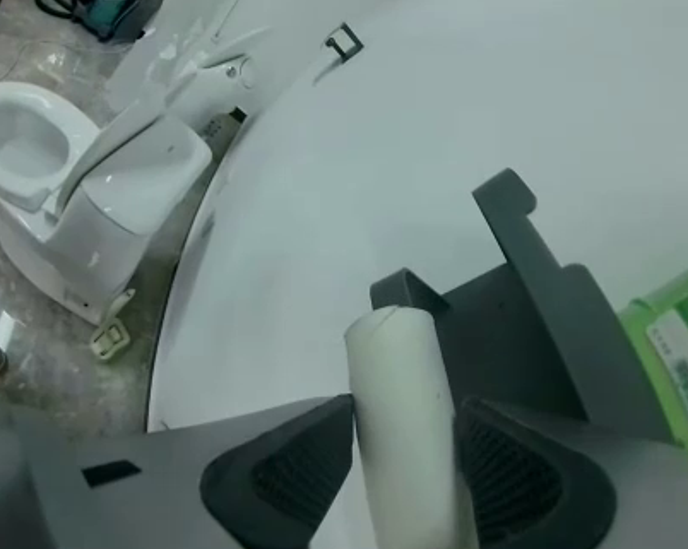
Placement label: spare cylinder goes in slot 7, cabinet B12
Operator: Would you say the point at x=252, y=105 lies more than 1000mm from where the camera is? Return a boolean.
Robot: True
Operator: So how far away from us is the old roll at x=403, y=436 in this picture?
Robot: 86mm
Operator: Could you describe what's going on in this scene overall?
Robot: A gripper with dark fingers is holding a pale cylinder in front of a dark grey bracket-like piece on a plain white surface. A white toilet stands on a grey floor at the left, and part of a bright green item shows at the right edge.
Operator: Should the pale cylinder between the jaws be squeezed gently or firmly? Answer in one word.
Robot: Gently
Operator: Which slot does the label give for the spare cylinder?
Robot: Slot 7
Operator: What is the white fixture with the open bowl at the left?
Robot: A toilet
